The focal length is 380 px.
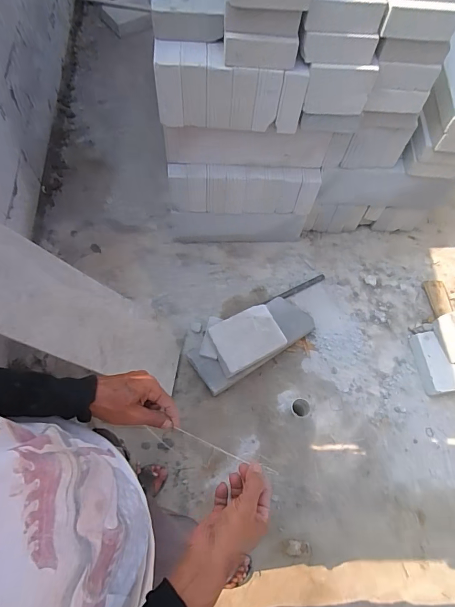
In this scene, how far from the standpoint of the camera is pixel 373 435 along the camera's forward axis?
1.42 meters

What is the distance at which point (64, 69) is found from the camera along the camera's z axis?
6.476 feet

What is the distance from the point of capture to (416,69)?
113.6 centimetres

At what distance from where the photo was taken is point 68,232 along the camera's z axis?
1697 mm

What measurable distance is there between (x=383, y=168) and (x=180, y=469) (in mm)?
1367

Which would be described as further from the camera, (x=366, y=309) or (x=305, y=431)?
(x=366, y=309)

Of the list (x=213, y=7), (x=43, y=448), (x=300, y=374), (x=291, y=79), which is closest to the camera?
(x=43, y=448)

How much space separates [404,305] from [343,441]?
0.69 metres

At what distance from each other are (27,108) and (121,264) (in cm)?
71.7

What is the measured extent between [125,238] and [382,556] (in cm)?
161.4

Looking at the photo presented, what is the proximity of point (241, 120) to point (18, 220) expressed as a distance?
948mm

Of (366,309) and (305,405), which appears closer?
(305,405)

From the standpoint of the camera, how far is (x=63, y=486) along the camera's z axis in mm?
334

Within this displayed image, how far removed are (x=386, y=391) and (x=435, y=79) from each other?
1.08 m

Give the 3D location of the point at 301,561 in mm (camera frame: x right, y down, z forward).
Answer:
(264, 922, 1225)

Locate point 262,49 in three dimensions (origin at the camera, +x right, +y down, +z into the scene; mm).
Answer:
(100, -667, 1086)

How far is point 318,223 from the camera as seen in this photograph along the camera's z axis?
1.75 metres

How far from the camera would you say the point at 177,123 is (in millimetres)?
1265

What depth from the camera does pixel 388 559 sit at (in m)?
1.23

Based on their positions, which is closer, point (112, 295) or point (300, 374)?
point (112, 295)

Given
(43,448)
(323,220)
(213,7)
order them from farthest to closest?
(323,220)
(213,7)
(43,448)

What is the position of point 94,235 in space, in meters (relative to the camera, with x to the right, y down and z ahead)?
(-0.572, -0.278, 1.708)

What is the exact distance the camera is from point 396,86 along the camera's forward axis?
1175 millimetres
